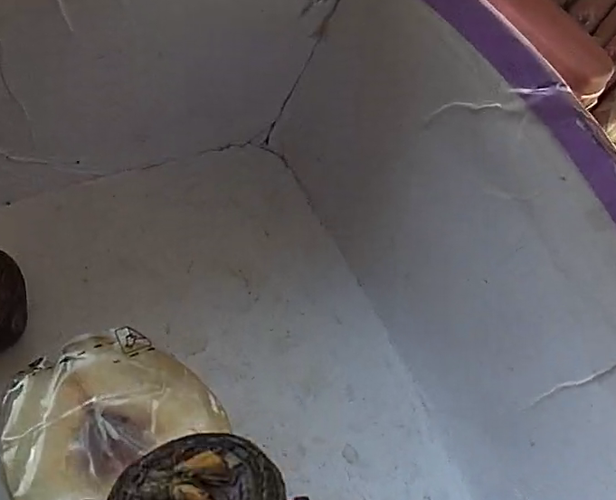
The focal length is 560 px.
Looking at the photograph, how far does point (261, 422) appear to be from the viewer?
0.582ft

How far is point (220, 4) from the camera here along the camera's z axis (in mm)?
167

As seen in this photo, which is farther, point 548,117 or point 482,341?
point 482,341

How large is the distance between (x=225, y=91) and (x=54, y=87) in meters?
0.066

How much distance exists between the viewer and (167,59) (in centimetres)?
17.7

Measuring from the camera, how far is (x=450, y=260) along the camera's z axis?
0.623 feet

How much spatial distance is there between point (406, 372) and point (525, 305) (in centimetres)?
5.9

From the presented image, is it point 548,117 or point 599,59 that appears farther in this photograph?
point 599,59

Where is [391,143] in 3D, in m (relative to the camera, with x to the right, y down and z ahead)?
(0.030, -0.039, 0.197)

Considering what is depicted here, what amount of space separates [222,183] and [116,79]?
0.218 feet

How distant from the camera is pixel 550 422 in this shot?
0.167 m

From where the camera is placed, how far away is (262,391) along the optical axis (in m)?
0.184

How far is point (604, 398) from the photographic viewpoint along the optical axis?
15.2 cm

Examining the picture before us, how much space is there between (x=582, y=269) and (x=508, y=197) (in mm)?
32

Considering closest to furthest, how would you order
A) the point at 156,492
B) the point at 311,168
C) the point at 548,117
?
1. the point at 156,492
2. the point at 548,117
3. the point at 311,168

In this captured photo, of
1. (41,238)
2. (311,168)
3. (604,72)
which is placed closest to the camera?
(41,238)

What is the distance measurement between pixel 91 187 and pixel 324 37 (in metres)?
0.104

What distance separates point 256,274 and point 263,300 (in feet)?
0.036

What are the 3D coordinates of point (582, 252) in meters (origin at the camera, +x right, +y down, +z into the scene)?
(0.082, -0.003, 0.154)

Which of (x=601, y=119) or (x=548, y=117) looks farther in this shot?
(x=601, y=119)

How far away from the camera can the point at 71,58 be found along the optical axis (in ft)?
0.506

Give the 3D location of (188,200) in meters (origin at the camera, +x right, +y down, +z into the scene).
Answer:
(-0.046, -0.020, 0.214)

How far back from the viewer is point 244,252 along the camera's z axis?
0.211m
